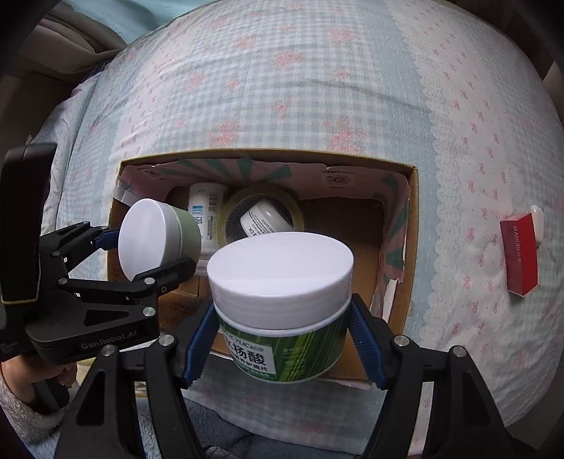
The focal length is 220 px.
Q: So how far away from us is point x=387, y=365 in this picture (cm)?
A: 6.3 cm
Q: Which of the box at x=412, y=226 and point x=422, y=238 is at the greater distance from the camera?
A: point x=422, y=238
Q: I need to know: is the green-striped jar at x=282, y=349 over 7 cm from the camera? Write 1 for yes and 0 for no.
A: 1
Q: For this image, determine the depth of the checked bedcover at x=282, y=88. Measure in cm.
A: 24.8 cm
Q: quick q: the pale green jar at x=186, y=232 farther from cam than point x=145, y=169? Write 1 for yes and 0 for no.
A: 0
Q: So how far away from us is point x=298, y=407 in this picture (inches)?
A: 9.4 in
